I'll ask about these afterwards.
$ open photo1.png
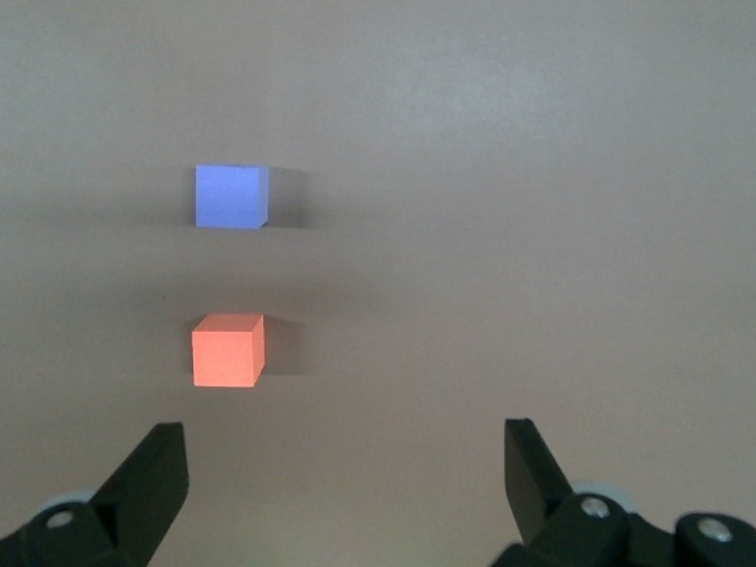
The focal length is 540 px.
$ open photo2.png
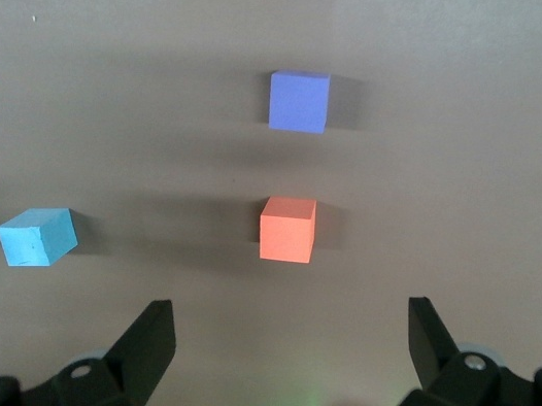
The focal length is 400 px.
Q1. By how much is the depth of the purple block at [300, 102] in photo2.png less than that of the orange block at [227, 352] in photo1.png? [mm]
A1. 126 mm

